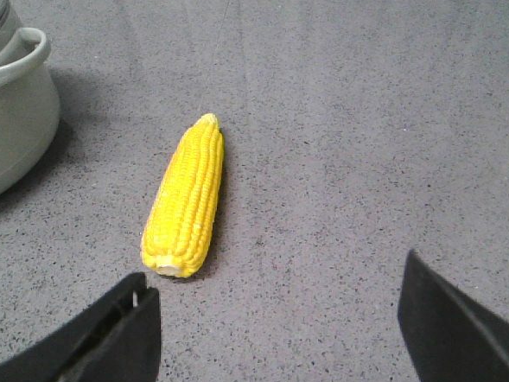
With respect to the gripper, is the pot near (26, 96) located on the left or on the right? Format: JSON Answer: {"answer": "left"}
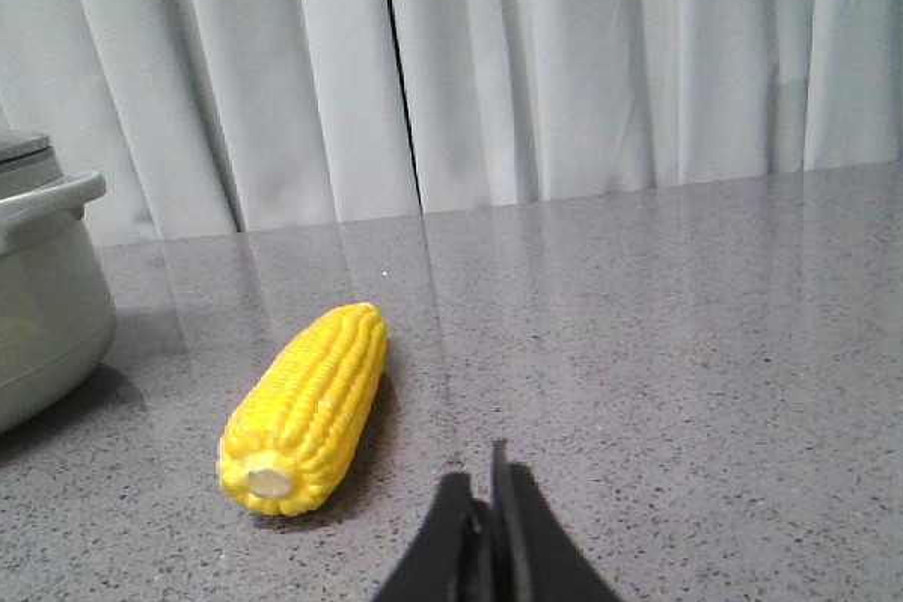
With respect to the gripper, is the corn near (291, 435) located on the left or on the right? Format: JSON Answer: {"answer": "left"}
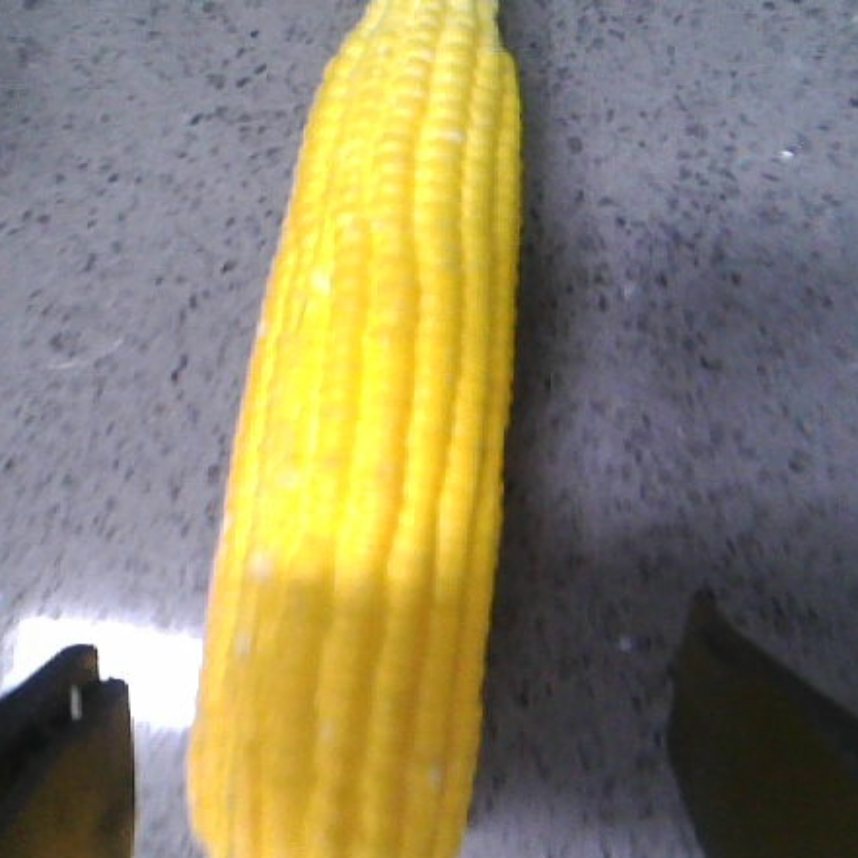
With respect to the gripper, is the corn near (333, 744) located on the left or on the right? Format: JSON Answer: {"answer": "left"}
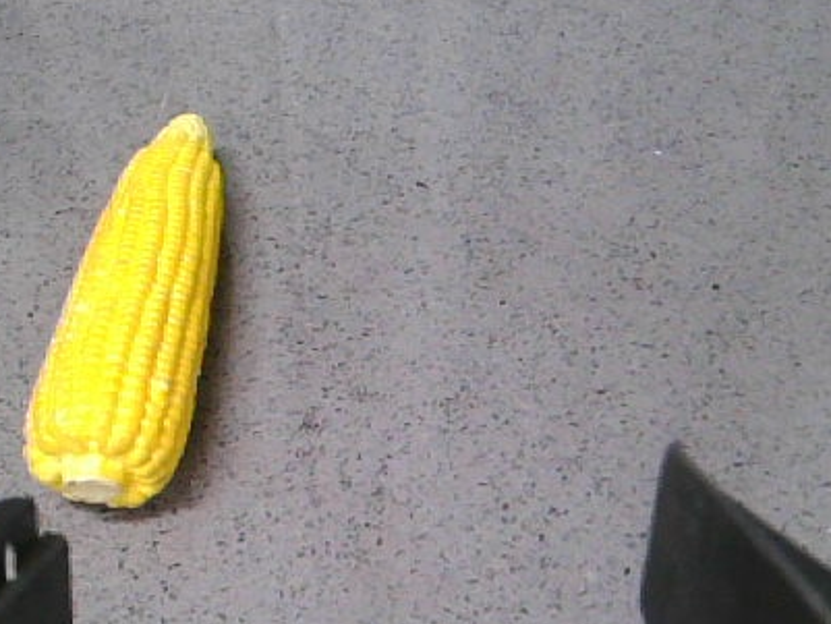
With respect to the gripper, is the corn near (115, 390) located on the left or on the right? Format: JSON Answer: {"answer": "left"}
